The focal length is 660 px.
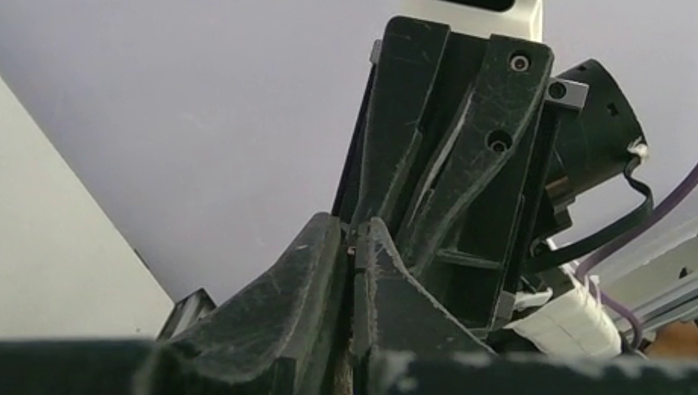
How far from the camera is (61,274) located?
0.627m

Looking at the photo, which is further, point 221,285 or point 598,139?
point 221,285

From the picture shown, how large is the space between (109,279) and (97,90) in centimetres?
21.9

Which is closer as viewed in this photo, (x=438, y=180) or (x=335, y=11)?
(x=438, y=180)

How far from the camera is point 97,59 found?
0.739m

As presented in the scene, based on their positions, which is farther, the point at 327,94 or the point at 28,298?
the point at 327,94

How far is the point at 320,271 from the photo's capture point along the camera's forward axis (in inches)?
4.27

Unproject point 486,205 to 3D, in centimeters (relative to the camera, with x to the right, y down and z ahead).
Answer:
(4.7, 0.2, 21.9)

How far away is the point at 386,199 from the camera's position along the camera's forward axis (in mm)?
196

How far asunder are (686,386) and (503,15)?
233 millimetres

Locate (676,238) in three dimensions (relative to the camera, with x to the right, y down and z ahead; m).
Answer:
(0.420, 0.052, 0.827)

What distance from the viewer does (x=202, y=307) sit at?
0.825 metres

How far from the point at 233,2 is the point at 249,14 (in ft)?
0.068

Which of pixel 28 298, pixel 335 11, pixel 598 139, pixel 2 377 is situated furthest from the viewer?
pixel 335 11

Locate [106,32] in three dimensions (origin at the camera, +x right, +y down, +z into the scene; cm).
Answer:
(-26.9, -18.5, 72.8)

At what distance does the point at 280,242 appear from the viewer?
816 mm

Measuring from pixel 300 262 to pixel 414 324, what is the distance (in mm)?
32

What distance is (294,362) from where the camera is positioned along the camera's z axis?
7.4 centimetres

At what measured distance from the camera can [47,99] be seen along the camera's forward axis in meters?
0.753

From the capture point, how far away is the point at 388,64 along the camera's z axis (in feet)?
0.727

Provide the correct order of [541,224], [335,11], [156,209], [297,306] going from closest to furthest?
[297,306] → [541,224] → [335,11] → [156,209]

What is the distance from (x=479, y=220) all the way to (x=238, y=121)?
577 millimetres

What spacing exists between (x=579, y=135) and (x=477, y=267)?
11.5 centimetres
